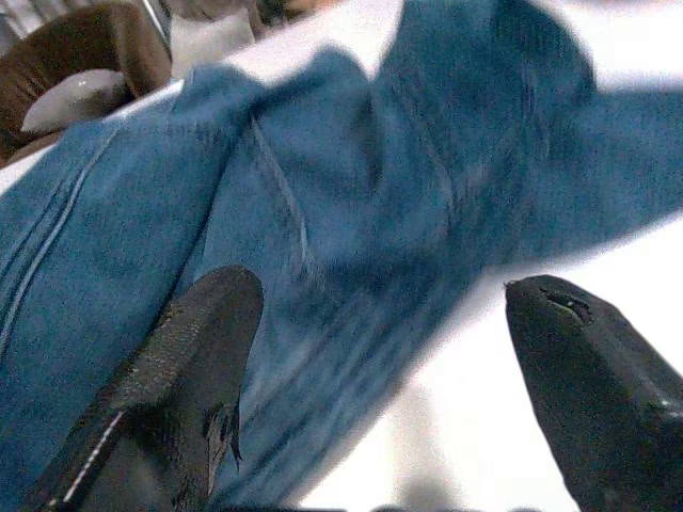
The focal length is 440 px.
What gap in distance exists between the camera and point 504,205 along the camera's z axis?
16.1cm

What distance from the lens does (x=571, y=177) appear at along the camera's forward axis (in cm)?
17.7

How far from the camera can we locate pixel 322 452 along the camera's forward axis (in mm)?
134

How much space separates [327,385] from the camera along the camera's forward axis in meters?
0.142

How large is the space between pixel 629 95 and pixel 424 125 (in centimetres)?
11.6

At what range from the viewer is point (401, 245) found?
0.473 ft

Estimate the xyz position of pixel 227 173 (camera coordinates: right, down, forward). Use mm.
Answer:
(-48, -35, 178)

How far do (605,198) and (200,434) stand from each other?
17.2cm

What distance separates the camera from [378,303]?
0.148 m

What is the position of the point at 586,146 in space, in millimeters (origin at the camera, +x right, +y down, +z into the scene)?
(103, -47, 183)

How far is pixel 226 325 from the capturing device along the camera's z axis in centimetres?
8.0

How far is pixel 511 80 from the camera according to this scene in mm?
154

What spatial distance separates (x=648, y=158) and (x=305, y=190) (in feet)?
0.466

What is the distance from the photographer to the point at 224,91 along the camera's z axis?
196 millimetres

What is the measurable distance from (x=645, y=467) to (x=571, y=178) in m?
0.144

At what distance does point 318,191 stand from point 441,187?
4.4 centimetres

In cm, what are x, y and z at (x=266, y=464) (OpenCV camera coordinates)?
(-2.4, 6.4, 13.3)

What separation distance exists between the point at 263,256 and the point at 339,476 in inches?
3.00
